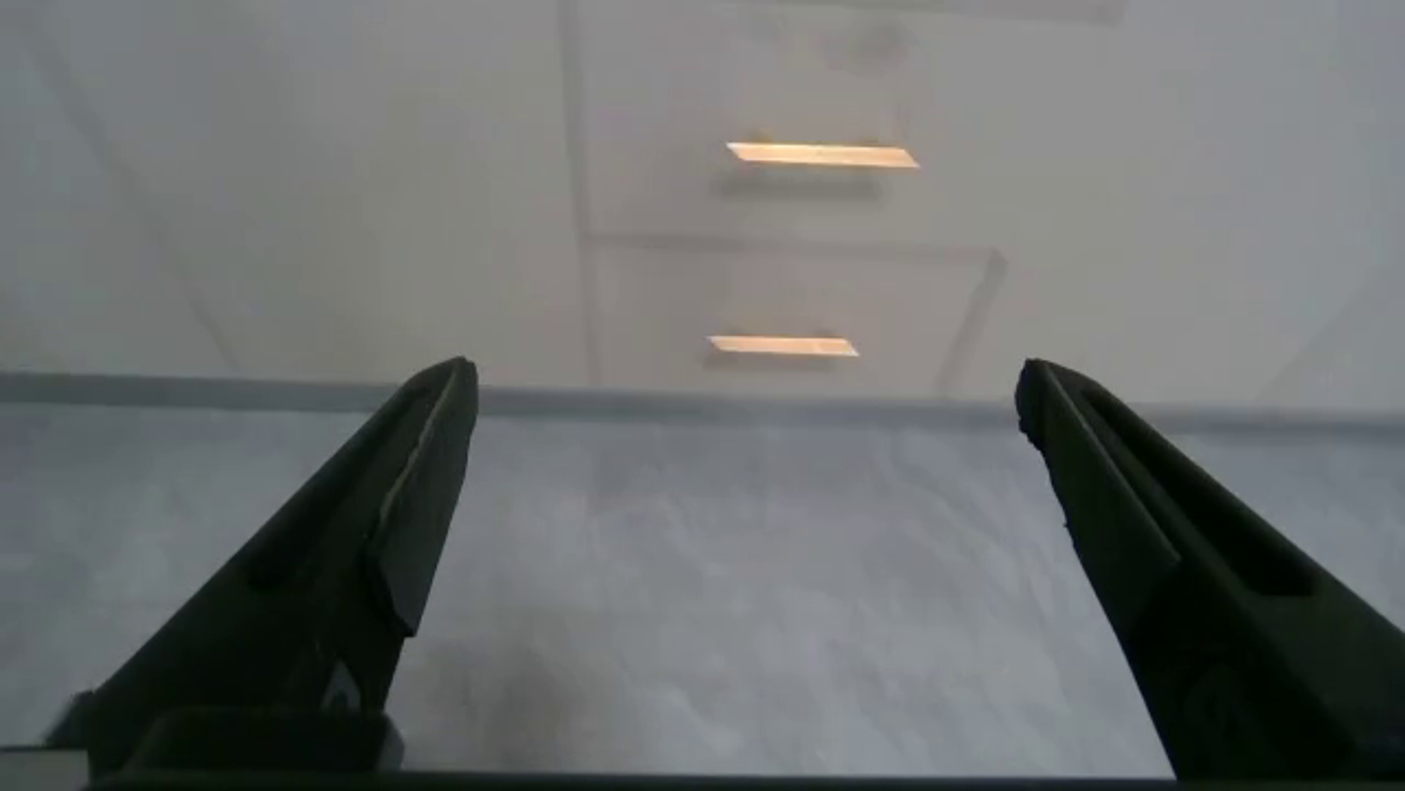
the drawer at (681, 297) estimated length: 14.6 in
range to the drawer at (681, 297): 27.4 in
